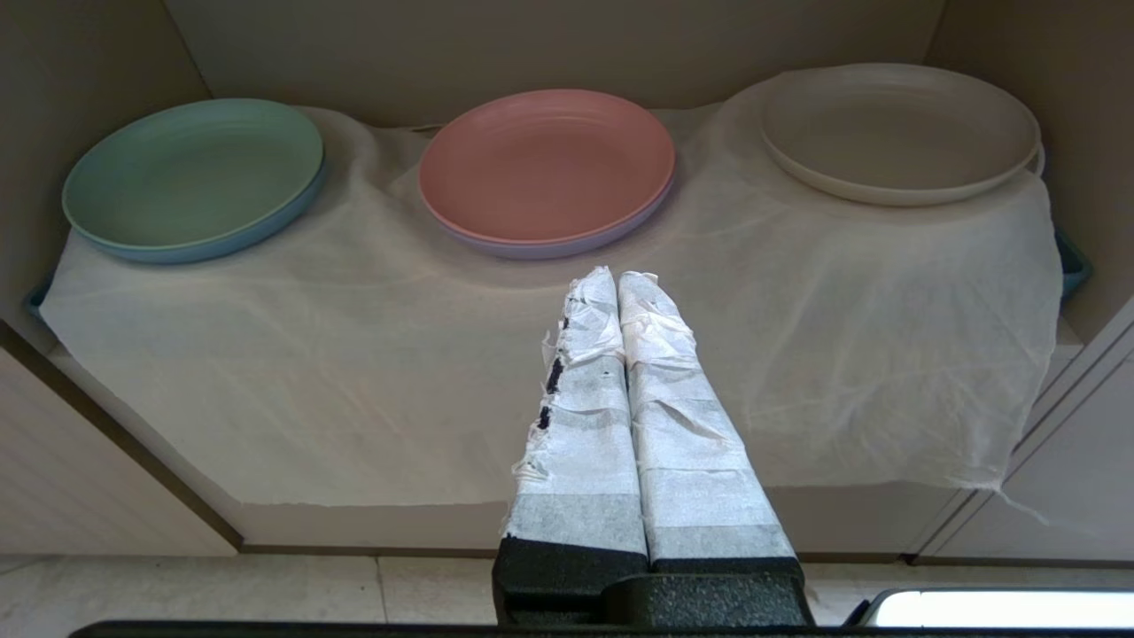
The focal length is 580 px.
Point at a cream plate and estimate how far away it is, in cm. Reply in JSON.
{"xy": [895, 128], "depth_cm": 48.4}
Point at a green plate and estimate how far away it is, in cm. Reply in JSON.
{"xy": [192, 173], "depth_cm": 48.1}
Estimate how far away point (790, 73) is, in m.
0.537
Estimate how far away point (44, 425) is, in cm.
46.9
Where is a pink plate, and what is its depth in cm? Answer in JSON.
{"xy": [547, 166], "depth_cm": 47.3}
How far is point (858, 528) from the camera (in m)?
0.600
